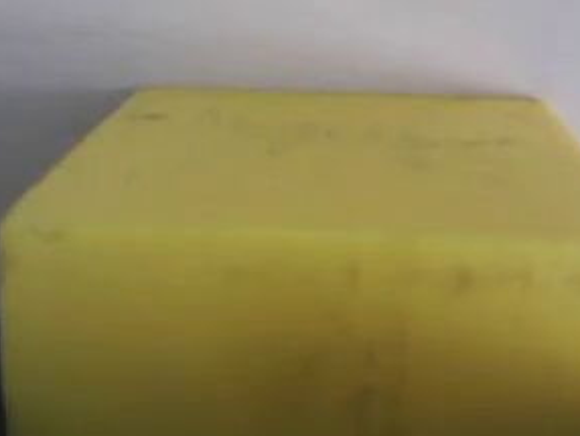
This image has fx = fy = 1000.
What's the camera's distance to the spot at pixel (55, 94) (cm)?
=> It's roughly 15.5 cm from the lens.
Range to the spot at pixel (80, 173) (cm)?
=> Roughly 10.3 cm from the viewpoint.
Report the depth value at the spot at pixel (147, 339). [cm]
=> Looks like 9.0 cm.
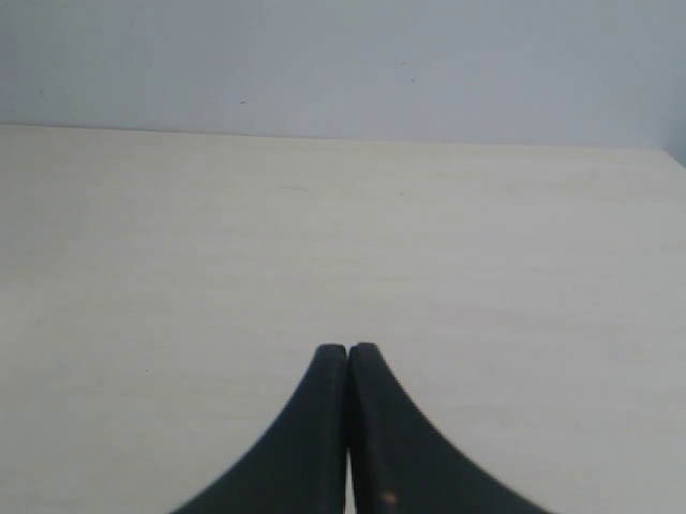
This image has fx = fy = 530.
What's the camera's distance to the spot at pixel (315, 45) (cm)?
=> It's roughly 62.2 cm from the lens.
Range to the spot at pixel (642, 15) (cm)?
=> Roughly 59.4 cm from the viewpoint.
Report the depth value at the spot at pixel (531, 438). [cm]
=> Looks like 31.7 cm.
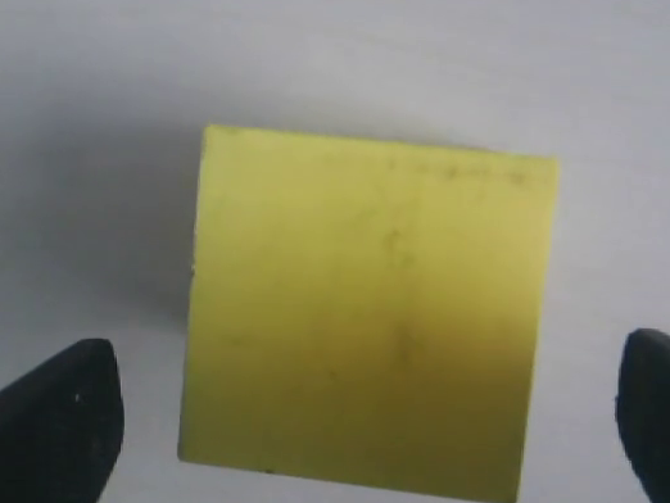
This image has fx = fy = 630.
What's the camera's distance to the spot at pixel (389, 50) (cm)?
=> It's roughly 16.2 cm from the lens.
Range to the spot at pixel (276, 54) (cm)?
=> Roughly 16.6 cm from the viewpoint.
Report the depth value at the spot at pixel (327, 371). [cm]
=> Looks like 11.4 cm.
